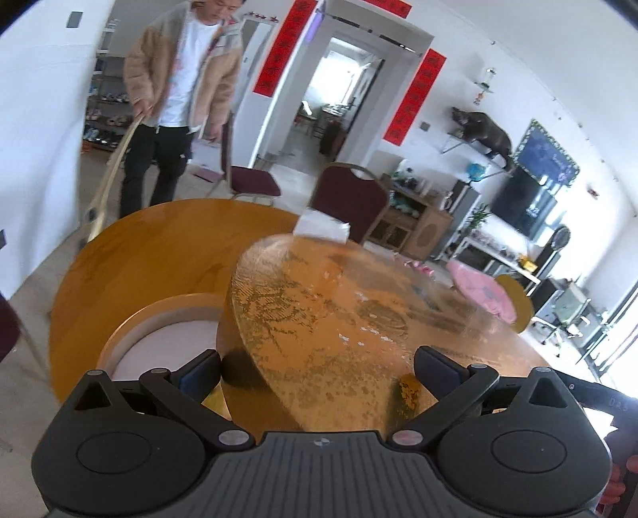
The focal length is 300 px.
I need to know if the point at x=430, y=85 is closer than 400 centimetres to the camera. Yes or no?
Yes
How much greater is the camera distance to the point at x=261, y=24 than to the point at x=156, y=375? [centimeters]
213 centimetres more distance.
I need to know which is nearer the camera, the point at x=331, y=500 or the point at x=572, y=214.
The closer one is the point at x=331, y=500.
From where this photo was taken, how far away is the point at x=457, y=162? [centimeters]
Close to 269 centimetres.
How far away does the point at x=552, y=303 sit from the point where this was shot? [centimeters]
Somewhere near 306 centimetres.
